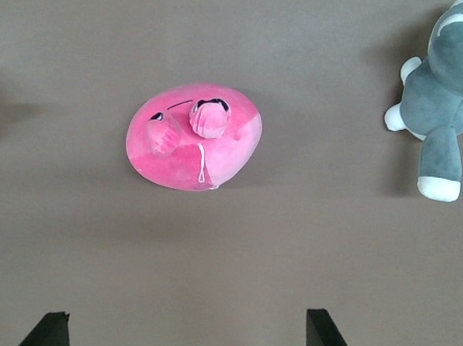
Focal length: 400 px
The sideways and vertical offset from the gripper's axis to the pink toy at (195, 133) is 0.4 in to the left and 2.6 in up.
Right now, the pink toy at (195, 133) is 13.4 in from the gripper tips.
